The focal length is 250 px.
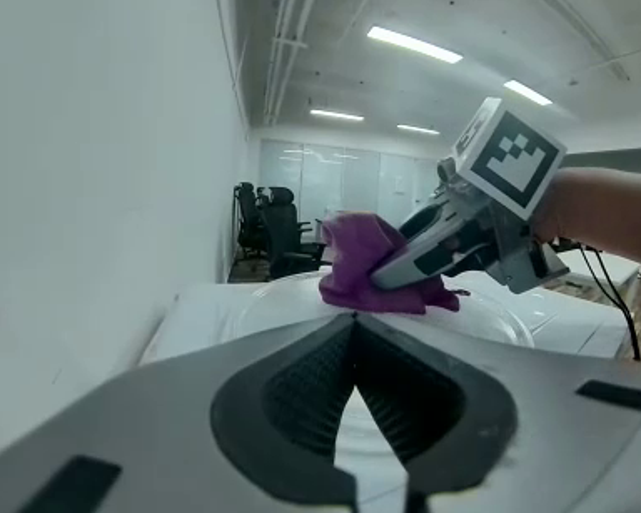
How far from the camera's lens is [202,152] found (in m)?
1.365

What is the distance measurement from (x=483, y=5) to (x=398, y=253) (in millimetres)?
3742

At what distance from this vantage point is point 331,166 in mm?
5120

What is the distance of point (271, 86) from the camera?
3.068 meters

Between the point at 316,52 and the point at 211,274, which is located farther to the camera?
the point at 316,52

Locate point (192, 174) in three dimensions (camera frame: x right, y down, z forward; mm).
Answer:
(-684, -403, 1220)

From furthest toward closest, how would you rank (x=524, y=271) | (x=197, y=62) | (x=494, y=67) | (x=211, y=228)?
(x=494, y=67), (x=211, y=228), (x=197, y=62), (x=524, y=271)

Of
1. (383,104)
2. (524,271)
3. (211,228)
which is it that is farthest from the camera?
(383,104)

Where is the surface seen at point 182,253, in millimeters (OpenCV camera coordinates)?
(-651, 5, 1149)

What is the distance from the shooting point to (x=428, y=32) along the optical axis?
2.458 m

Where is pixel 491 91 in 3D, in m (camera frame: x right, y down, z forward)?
(3.555, -3.272, 3.732)

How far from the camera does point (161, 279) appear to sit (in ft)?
2.815

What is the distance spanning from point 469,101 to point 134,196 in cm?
641.0

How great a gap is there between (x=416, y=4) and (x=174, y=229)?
3540 mm

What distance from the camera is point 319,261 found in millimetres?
2435

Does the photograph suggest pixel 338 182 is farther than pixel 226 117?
Yes

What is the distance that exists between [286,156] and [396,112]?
2756 mm

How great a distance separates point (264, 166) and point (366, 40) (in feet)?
10.419

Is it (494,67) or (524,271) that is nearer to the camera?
(524,271)

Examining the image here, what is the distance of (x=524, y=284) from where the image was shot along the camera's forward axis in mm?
192

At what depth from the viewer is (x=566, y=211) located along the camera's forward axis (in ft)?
0.519

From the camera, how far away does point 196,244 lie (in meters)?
1.408

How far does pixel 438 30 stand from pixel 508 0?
1100mm
